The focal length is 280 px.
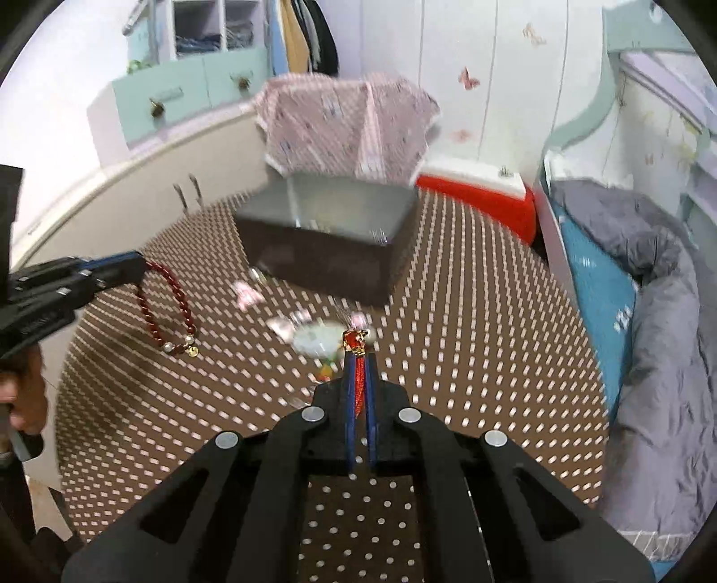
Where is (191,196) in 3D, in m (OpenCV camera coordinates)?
(-0.552, -0.318, 0.763)

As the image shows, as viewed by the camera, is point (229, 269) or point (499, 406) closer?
point (499, 406)

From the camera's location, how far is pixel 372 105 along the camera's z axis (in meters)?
0.78

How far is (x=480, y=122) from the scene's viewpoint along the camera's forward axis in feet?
4.00

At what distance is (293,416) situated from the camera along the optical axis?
3.02 inches

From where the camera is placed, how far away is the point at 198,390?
0.17 m

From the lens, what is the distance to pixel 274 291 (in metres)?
0.24

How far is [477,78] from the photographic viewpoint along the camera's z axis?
104.3 cm

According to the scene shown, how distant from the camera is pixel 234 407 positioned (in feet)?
0.54

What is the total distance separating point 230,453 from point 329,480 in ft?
0.33

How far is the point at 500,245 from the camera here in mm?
280

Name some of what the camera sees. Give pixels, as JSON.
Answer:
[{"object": "grey duvet", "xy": [663, 287]}]

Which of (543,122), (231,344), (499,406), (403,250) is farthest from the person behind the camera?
(543,122)

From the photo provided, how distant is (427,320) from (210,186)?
92.7cm

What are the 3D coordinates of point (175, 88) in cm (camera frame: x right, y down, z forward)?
(-60.9, -68.3, 58.2)

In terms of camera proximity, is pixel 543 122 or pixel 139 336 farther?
pixel 543 122

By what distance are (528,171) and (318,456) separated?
174.4 cm

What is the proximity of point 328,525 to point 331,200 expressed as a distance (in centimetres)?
23.0
